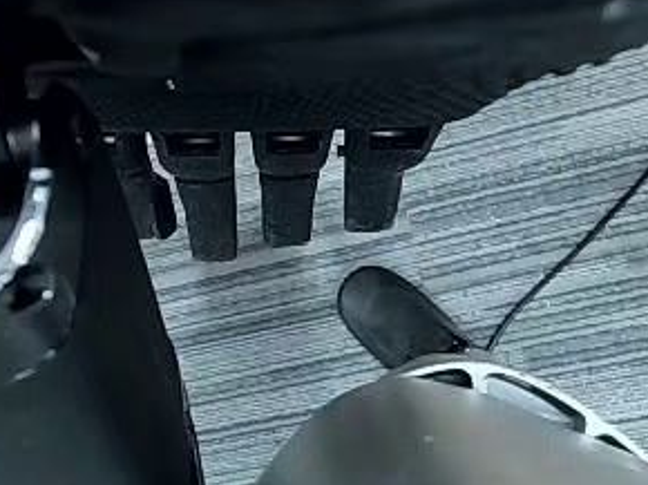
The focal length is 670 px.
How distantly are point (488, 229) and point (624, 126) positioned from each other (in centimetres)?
14.2

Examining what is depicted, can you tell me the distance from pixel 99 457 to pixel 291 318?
1.815ft

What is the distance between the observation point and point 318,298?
0.62 meters

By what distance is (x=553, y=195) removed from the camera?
0.63 m

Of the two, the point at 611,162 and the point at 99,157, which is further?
the point at 611,162

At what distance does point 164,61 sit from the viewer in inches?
2.39

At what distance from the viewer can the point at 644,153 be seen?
639 mm

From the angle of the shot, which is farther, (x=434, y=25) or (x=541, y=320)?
(x=541, y=320)

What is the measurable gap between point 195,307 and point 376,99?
56.7 centimetres

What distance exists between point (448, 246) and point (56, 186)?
1.911ft

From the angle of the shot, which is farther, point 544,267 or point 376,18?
point 544,267

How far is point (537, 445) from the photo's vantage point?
11.4cm

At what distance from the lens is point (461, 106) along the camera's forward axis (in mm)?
79

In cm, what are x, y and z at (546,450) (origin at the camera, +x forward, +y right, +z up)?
(11.2, 3.5, -3.3)

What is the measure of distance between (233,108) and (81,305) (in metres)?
0.03

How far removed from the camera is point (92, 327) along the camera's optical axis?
0.196 feet

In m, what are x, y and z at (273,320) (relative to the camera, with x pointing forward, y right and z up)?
(0.617, -0.047, -0.072)

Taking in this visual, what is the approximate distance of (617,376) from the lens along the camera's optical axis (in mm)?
596

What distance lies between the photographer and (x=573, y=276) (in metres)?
0.62

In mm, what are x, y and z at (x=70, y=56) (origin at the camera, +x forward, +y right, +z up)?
(60, -23, 17)

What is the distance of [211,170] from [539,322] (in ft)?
1.75
